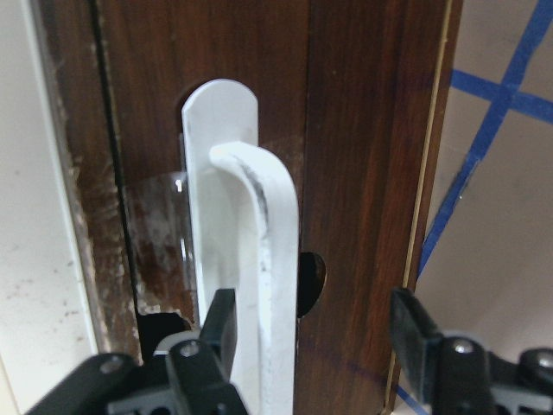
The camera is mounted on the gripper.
- Estimate how far from the lens the spot at column 41, row 258 is. I need it in centimeters.
- It's about 12.2 centimetres away.
- How far is the spot at column 293, row 18 from the handle at pixel column 260, row 260, in centimeters?
- My estimate is 9.0 centimetres.
- Report the depth value at the spot at column 57, row 354. I need it in centimeters.
- That's 13.5 centimetres.
- If I'm looking through this camera, how far away is the handle at pixel column 260, row 260, in centimeters?
- 13.0 centimetres, roughly.
- When you look at this photo, can you tell me which of the two, the spot at column 293, row 18 or the spot at column 371, row 74, is positioned farther away from the camera that took it?
- It's the spot at column 371, row 74.
- How much distance lies between the spot at column 371, row 74 and the spot at column 120, row 14, point to point, in centimeters?
- It comes to 11.6 centimetres.
